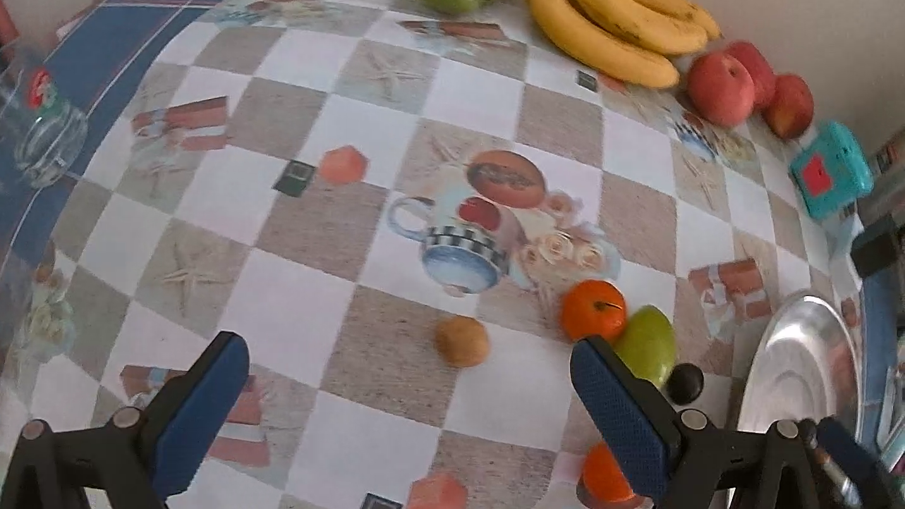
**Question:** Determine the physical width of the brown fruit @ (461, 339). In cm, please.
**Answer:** 2.6 centimeters

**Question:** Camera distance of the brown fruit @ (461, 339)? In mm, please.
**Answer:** 180 millimeters

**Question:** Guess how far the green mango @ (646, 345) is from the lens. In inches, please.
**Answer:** 6.5 inches

